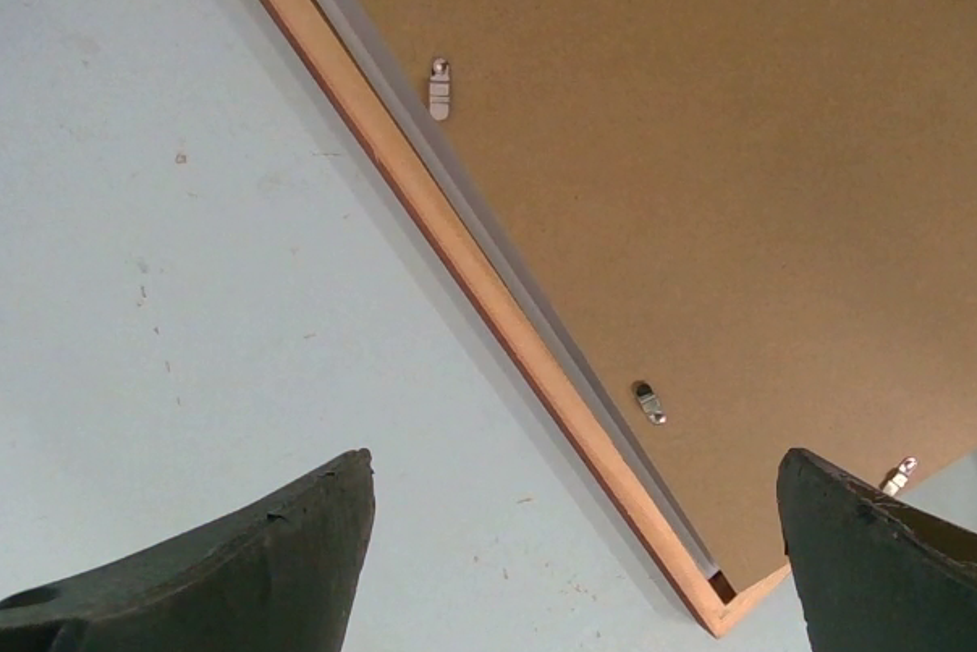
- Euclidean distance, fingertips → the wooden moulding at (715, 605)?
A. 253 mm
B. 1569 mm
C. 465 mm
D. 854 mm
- A
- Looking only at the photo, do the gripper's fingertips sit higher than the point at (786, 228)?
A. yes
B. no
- B
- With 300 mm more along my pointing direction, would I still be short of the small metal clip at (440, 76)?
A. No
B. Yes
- A
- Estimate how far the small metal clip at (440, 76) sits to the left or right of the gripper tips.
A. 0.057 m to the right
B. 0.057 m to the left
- B
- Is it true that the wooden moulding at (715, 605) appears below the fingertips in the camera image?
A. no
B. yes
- B
